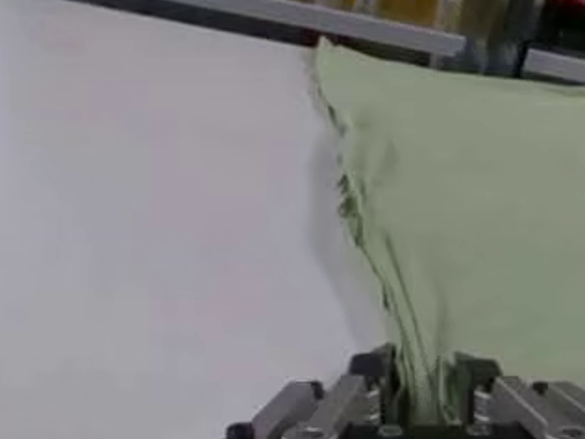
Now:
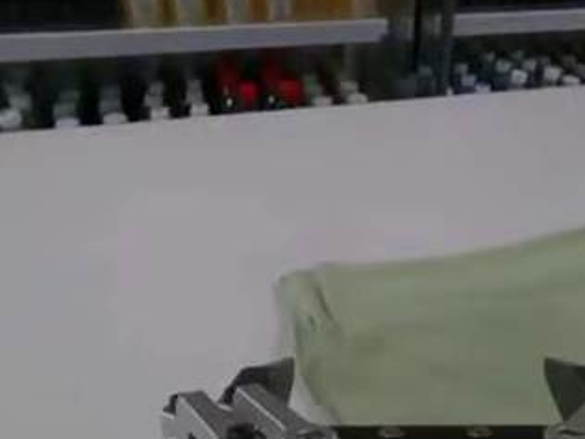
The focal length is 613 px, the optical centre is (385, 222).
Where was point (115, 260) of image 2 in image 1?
[71, 88]
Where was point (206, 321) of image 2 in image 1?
[114, 144]
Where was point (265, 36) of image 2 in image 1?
[345, 23]
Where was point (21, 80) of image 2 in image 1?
hidden
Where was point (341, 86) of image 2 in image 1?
hidden
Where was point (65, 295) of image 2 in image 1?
[10, 95]
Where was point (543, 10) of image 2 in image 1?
out of view
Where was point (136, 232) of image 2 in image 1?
[103, 78]
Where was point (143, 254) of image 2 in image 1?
[97, 91]
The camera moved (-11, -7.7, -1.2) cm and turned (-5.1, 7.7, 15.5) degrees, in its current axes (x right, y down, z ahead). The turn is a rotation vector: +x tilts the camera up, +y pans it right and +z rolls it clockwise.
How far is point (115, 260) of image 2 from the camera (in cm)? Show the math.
In image 1: (71, 88)
Lens distortion: small
With the camera's turn undone = (71, 88) rotated by (5.1, -7.7, -15.5) degrees = (-84, 127)
Shift in x = -84 - 115 = -199 px
Pixels from centre = -84 - 385 = -469 px
Depth = (focal length × move right - pixels from centre × move ahead) / shift = (613 × (-11) - (-469) × (-1.2)) / (-199) = (-6743 - 562.8) / (-199) = -7305.8 / (-199) = 36.7 cm
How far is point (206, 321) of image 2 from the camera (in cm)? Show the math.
In image 1: (114, 144)
Lens distortion: small
With the camera's turn undone = (114, 144) rotated by (5.1, -7.7, -15.5) degrees = (-14, 174)
Shift in x = -14 - 206 = -220 px
Pixels from centre = -14 - 385 = -399 px
Depth = (focal length × move right - pixels from centre × move ahead) / shift = (613 × (-11) - (-399) × (-1.2)) / (-220) = (-6743 - 478.8) / (-220) = -7221.8 / (-220) = 32.8 cm
